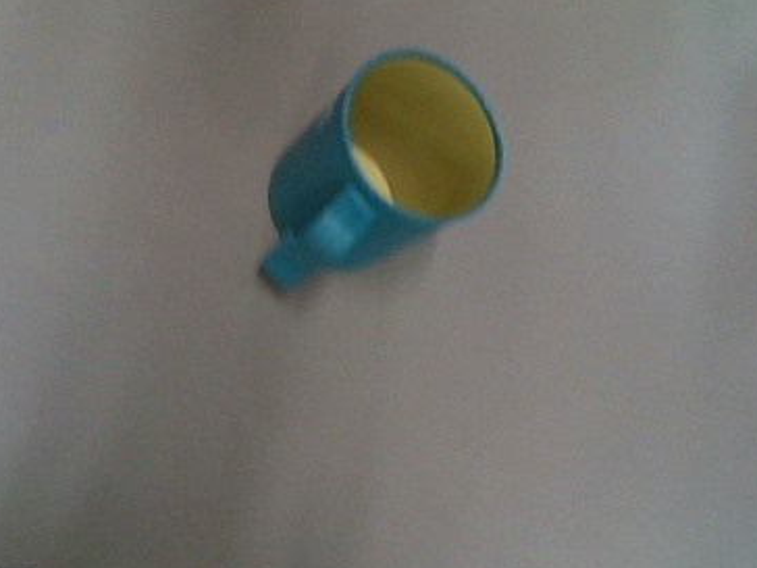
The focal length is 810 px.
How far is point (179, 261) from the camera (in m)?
0.39
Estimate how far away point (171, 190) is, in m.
0.40
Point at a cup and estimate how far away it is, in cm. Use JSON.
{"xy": [394, 167], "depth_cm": 41.3}
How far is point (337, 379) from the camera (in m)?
0.41
